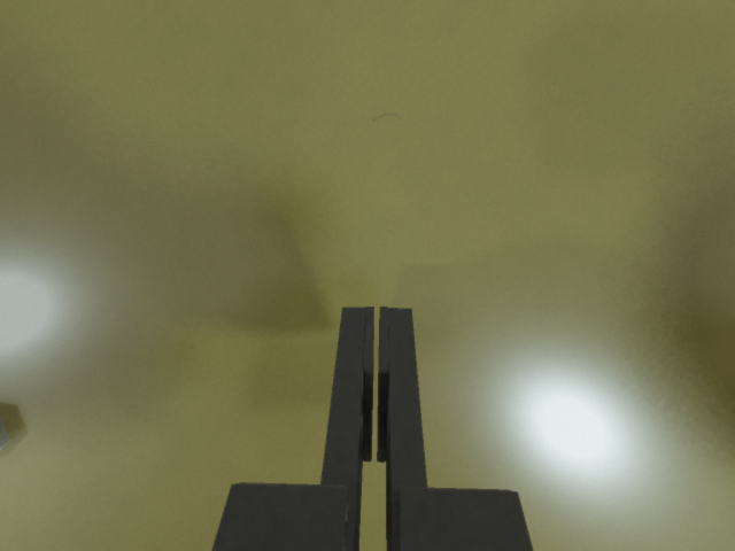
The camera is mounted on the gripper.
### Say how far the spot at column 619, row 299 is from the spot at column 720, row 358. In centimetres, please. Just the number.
3.8

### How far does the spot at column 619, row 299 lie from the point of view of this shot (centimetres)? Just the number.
13.1

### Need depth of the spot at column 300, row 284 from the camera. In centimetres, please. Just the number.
11.9

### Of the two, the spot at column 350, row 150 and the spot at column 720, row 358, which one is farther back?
spot at column 720, row 358

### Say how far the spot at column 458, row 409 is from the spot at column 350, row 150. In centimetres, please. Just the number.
7.4

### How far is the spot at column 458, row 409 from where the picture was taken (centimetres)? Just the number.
12.9

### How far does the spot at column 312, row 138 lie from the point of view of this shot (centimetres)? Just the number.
11.5

